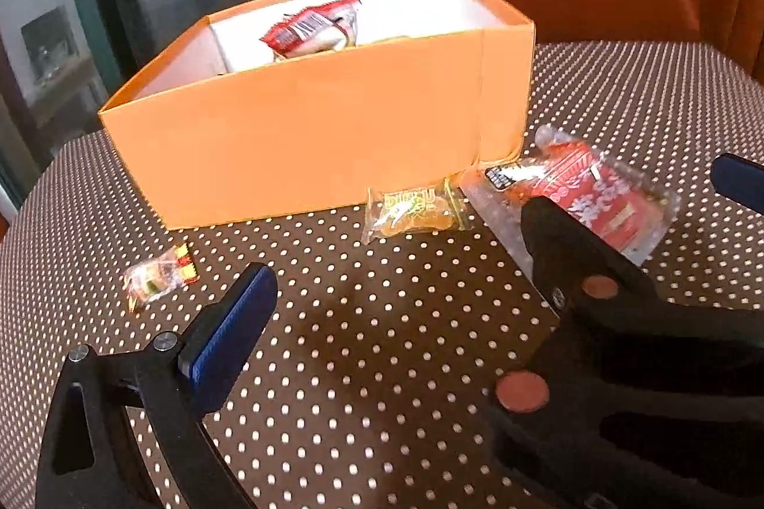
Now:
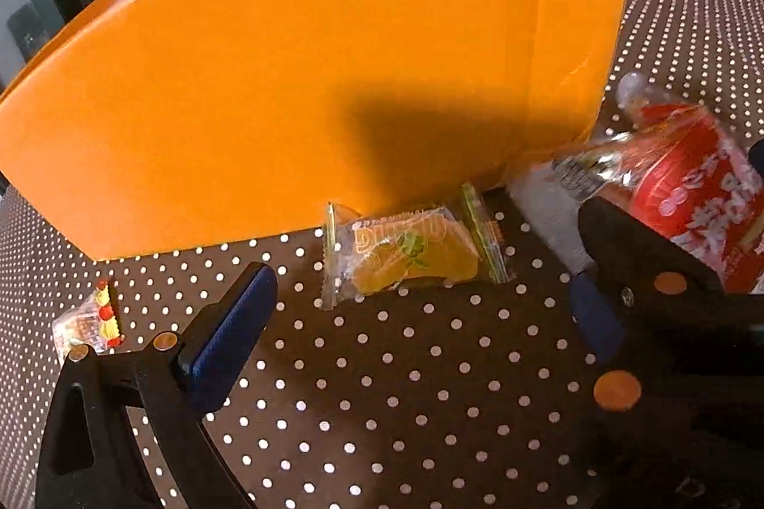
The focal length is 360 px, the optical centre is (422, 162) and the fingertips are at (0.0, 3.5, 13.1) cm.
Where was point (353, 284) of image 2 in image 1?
[379, 231]
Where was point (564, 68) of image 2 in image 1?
[502, 117]
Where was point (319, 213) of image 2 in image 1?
[358, 196]
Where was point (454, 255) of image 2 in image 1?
[439, 215]
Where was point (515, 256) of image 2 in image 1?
[473, 219]
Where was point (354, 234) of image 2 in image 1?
[379, 203]
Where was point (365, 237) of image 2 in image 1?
[386, 204]
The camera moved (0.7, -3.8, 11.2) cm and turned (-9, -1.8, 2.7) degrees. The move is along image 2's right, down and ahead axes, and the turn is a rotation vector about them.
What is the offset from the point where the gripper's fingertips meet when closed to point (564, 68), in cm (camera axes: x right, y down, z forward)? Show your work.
In image 1: (502, 117)
Lens distortion: too large to triangulate
Estimated depth ≈ 11.8 cm
Right of the camera ≈ 5.1 cm
Down from the camera ≈ -3.3 cm
From the fingertips = (right, down, depth) - fingertips = (5.1, -3.3, 11.8) - (0.0, 3.5, 13.1) = (5.1, -6.8, -1.3) cm
Would the fingertips close on that exact spot? no
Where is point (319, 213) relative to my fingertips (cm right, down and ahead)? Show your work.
In image 1: (358, 196)
Lens distortion: small
With the camera's turn undone = (358, 196) rotated by (9, 1.8, -2.7) degrees = (370, 142)
Parallax in y = 142 - 213 = -71 px
Pixels from centre = 142 - 162 = -20 px
Depth = (focal length · move down - pixels from centre · move ahead) / parallax = (360 · (-3.8) - (-20) · 11.2) / (-71) = (-1368 - (-224)) / (-71) = -1144 / (-71) = 16.1 cm
Right of the camera ≈ -4.8 cm
Down from the camera ≈ 2.4 cm
From the fingertips = (right, down, depth) - fingertips = (-4.8, 2.4, 16.1) - (0.0, 3.5, 13.1) = (-4.8, -1.1, 3.0) cm
Would the fingertips close on that exact spot? no
